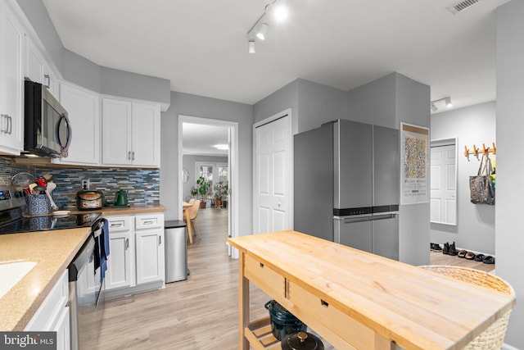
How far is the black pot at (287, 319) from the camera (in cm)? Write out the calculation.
Opposite edges: (267, 301), (306, 331)
Actual span ≈ 29.5 cm
Span in pixels = √((306 − 267)² + (331 − 301)²) = 49 px
Focal length ≈ 240 px
Distance = focal length × actual span ÷ span in pixels = 240 × 29.5 ÷ 49 = 144.5 cm
